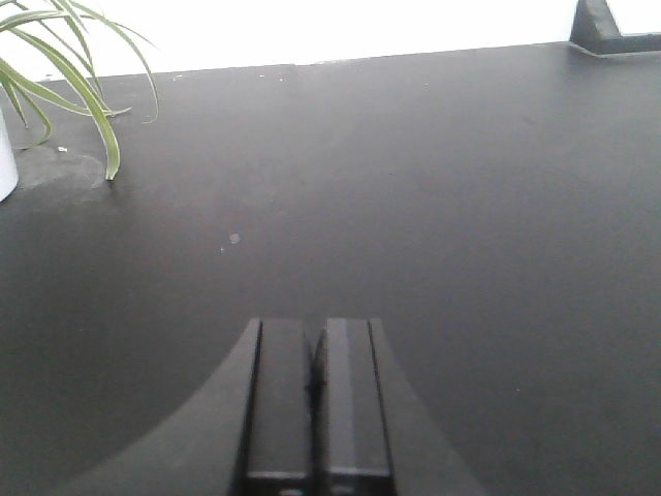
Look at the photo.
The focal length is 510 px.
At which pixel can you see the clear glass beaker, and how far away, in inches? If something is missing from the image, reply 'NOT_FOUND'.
NOT_FOUND
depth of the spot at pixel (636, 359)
10.9 inches.
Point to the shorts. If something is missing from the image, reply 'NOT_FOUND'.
NOT_FOUND
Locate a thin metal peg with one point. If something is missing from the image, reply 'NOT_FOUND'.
NOT_FOUND
